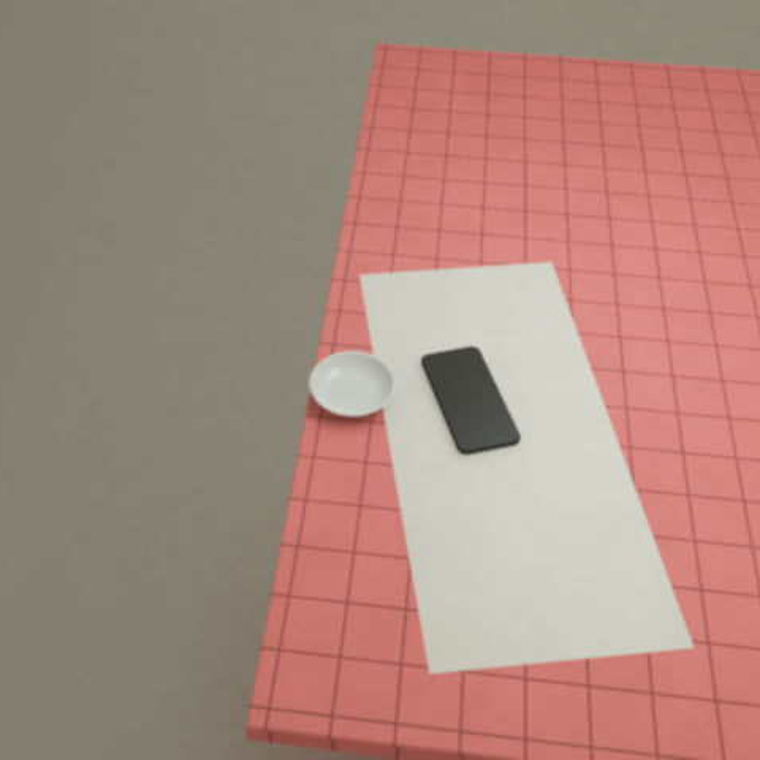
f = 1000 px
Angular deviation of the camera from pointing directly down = 42 degrees
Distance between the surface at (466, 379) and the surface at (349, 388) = 13.2 cm
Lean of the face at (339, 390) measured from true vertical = 90 degrees
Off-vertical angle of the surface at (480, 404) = 90 degrees
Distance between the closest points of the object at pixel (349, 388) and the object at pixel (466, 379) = 4.1 cm
